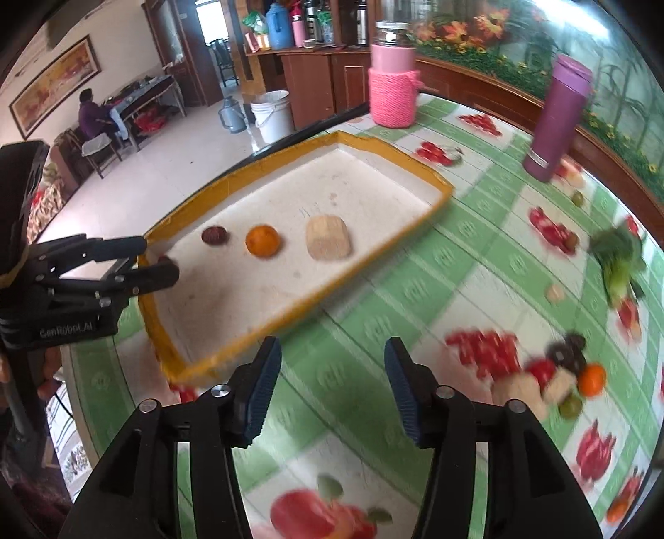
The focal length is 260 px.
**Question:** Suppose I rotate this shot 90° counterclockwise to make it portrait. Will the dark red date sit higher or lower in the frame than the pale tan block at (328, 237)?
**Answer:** lower

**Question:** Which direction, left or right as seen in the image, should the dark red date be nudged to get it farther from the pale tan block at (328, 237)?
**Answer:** left

